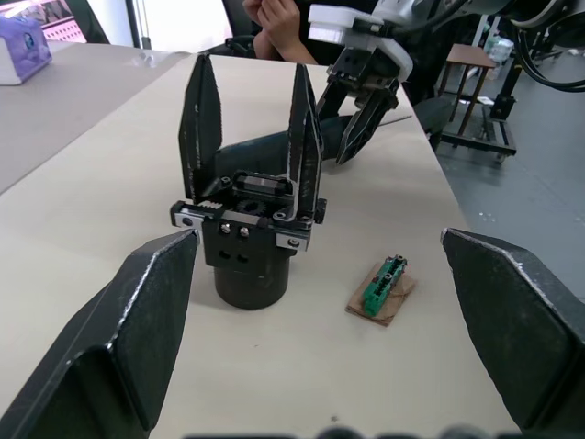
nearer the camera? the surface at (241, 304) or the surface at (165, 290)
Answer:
surface at (165, 290)
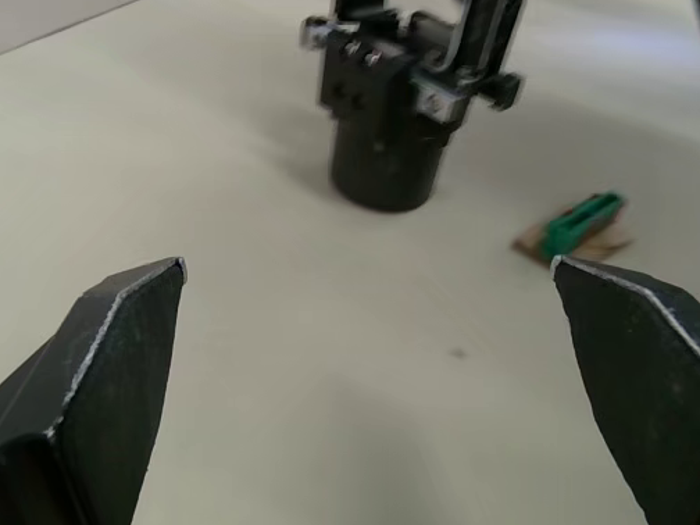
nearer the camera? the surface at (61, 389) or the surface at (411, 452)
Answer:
surface at (61, 389)
